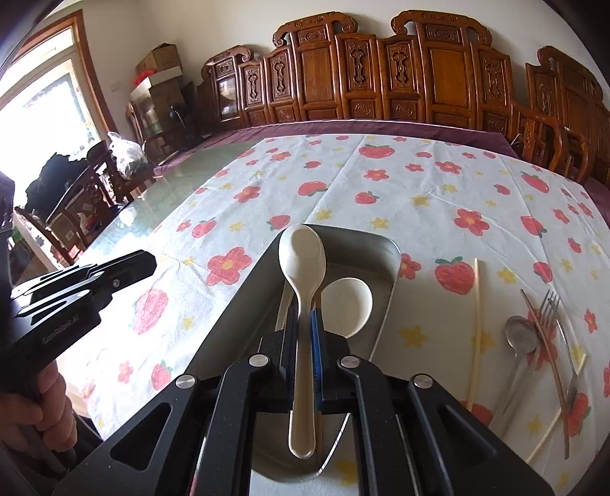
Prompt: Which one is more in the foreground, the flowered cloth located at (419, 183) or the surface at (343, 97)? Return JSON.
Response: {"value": "flowered cloth located at (419, 183)"}

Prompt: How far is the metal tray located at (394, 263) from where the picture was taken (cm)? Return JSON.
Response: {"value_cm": 19.3}

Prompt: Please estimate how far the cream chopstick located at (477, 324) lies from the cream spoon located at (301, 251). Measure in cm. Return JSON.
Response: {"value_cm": 18.2}

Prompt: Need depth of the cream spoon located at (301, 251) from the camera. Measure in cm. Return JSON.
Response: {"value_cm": 14.2}

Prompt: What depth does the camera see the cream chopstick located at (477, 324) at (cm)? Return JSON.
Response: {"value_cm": 17.1}

